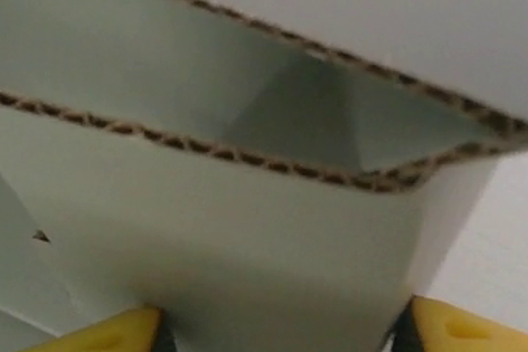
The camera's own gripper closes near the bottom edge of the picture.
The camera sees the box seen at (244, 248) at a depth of seven centimetres.
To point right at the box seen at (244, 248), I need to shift zero centimetres to the left and three centimetres up.
